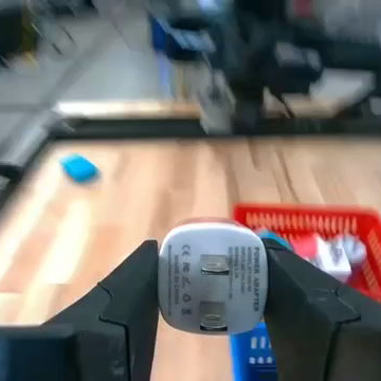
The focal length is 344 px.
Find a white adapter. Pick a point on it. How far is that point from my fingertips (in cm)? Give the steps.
Where the fingertips would meet: at (209, 253), depth ≈ 11.0 cm
White adapter: at (213, 277), depth ≈ 9.0 cm
Forward = object depth − fingertip depth = 9.0 − 11.0 = -2.0 cm
Right of the fingertips ≈ -0.1 cm
Down from the fingertips ≈ 0.3 cm
Straight-line distance = √(forward² + right² + down²) = √((-2.0)² + (-0.1)² + 0.3²) = 2.0 cm
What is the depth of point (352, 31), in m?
0.794
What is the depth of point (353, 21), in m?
0.856
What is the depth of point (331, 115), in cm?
60.8
